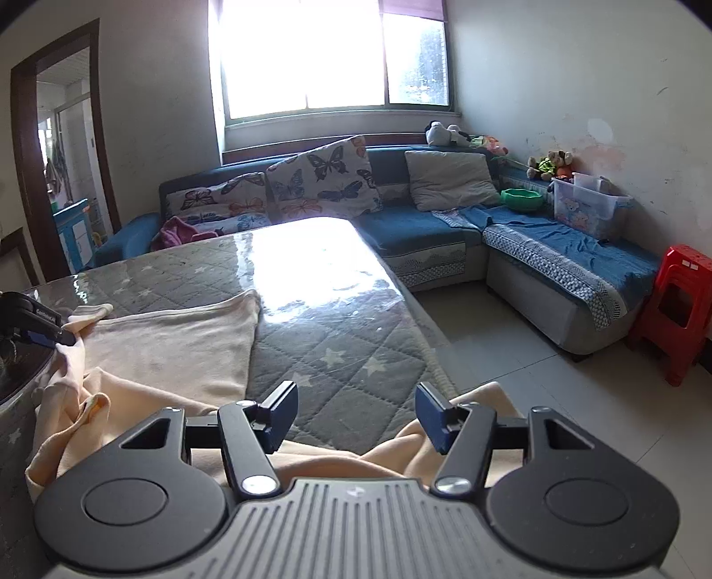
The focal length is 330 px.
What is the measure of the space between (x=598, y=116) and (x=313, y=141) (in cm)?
196.5

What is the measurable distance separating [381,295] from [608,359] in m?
1.363

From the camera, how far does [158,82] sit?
1.417 metres

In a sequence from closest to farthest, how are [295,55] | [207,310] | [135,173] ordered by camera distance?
1. [207,310]
2. [135,173]
3. [295,55]

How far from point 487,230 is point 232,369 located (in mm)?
1545

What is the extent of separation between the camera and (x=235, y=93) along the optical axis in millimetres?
2206

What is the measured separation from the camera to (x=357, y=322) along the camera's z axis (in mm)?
337

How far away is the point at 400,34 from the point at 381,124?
38.89 inches

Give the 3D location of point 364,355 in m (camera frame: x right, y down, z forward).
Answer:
(0.007, 0.042, 0.291)

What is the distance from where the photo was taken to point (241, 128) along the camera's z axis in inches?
89.08

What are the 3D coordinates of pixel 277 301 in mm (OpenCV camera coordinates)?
(-92, -8, 383)

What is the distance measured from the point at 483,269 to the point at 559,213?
594mm

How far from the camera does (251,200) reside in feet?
5.745

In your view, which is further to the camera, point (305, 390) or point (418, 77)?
point (418, 77)

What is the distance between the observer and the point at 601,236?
4.342ft

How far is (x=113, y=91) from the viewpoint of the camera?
51.95 inches

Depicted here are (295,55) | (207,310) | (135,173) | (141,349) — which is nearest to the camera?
(141,349)

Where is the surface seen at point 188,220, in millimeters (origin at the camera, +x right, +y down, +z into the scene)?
(-919, -482, 1607)

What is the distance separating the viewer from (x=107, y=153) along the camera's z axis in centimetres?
151.6

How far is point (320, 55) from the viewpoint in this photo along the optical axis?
2209 mm

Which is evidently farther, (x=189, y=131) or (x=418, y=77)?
(x=418, y=77)

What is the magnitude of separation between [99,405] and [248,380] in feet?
0.426

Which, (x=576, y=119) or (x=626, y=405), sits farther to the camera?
(x=576, y=119)
